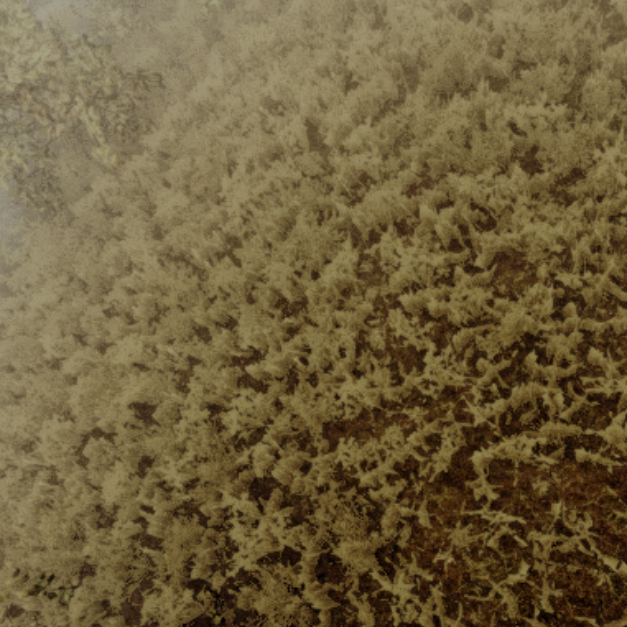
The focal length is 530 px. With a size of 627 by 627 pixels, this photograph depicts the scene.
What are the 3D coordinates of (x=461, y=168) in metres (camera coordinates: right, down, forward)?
(1.83, -1.75, 6.66)

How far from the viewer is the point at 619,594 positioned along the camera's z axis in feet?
13.9

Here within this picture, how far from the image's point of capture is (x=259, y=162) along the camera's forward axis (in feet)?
26.7

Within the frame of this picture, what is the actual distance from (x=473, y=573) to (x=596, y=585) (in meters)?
1.04

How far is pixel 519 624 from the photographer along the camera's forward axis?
4.45 m

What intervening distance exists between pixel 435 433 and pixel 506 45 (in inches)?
189

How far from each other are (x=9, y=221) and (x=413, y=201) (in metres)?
7.86

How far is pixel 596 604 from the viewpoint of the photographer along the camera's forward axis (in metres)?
4.28

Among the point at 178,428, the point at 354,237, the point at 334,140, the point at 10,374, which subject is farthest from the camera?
the point at 10,374

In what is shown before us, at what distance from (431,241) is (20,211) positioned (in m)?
8.05

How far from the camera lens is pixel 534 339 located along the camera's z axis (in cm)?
545

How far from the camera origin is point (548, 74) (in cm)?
615

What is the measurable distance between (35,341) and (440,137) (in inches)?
262

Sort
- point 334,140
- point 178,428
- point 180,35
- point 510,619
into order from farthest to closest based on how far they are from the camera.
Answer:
point 180,35, point 334,140, point 178,428, point 510,619

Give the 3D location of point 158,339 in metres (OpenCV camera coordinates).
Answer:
(-2.22, 0.41, 7.59)

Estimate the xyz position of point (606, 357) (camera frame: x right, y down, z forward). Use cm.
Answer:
(271, 43, 482)

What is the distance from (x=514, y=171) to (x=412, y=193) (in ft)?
4.35

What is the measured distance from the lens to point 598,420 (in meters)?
4.87

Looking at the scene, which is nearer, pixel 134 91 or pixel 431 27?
pixel 431 27

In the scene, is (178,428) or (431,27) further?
(431,27)

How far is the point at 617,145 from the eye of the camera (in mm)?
5375

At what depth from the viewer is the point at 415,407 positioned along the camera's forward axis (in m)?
5.52

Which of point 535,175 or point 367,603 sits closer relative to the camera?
point 367,603
